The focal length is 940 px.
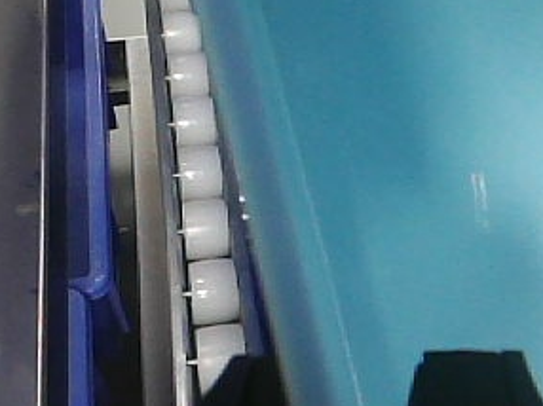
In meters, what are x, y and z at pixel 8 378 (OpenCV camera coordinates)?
(-0.102, 0.068, 0.386)

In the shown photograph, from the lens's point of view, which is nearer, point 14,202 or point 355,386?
point 355,386

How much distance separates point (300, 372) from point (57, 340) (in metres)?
0.320

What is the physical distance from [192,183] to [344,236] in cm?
32.6

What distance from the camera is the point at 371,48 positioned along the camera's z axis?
0.203 meters

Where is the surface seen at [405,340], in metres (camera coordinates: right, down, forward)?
(0.028, 0.028, 0.194)

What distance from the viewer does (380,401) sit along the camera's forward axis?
0.188 metres

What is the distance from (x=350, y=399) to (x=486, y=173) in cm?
5.6

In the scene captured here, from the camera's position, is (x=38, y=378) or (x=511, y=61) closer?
(x=511, y=61)

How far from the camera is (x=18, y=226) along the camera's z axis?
1.390ft

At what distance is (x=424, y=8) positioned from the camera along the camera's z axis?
0.202 m

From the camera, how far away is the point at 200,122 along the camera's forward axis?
53.2cm

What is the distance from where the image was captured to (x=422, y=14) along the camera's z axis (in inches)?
7.94

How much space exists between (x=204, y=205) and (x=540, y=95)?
327 mm

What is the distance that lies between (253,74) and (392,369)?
7.0cm

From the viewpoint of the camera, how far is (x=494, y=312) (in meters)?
0.195

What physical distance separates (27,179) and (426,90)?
0.279 m

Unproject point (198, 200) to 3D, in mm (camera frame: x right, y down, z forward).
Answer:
(-39, -2, 513)

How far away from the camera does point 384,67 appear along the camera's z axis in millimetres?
202

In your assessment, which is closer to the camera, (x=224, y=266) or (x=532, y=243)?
(x=532, y=243)

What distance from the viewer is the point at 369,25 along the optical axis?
20.3 centimetres
